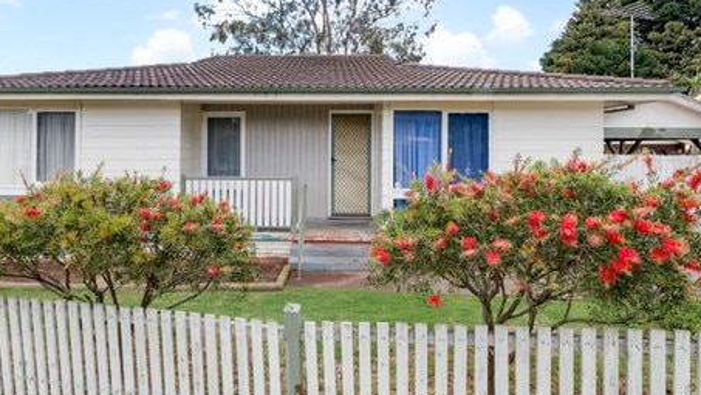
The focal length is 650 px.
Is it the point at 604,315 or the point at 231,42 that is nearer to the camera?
the point at 604,315

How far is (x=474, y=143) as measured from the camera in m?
12.0

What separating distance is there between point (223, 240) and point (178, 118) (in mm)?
7419

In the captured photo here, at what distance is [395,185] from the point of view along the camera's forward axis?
39.2 ft

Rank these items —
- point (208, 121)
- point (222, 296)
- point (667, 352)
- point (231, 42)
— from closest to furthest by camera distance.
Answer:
point (667, 352)
point (222, 296)
point (208, 121)
point (231, 42)

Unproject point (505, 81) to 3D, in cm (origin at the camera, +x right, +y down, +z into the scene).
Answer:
(286, -215, 1209)

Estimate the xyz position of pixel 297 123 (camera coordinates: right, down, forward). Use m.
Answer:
(-1.10, -1.54, 13.33)

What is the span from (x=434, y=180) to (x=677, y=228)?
1461 millimetres

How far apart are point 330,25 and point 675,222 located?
82.8ft

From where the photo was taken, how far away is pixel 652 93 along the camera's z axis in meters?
11.0

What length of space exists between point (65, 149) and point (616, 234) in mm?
10675

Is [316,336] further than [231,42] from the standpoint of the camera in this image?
No

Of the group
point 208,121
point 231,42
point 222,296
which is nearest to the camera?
point 222,296

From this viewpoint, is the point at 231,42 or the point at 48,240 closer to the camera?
the point at 48,240

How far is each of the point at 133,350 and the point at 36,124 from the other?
334 inches

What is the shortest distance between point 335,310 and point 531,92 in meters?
5.76

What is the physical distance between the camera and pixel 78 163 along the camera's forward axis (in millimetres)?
11750

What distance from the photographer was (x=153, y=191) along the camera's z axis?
5.06 m

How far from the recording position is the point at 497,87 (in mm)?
11166

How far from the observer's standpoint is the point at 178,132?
38.6ft

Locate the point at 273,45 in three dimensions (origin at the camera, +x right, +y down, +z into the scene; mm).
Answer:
(-3371, -6597, 27808)

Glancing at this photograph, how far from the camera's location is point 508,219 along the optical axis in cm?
391

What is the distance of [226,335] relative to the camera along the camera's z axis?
426cm
